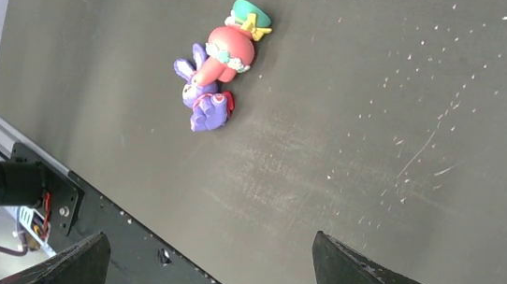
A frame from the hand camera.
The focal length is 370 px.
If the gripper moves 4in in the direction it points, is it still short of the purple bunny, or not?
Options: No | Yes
Yes

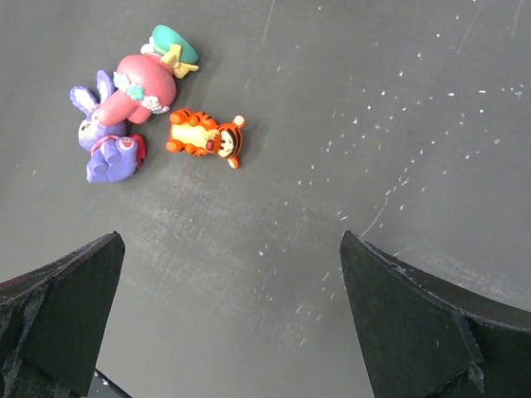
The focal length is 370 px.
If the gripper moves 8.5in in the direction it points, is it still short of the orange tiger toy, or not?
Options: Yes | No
No

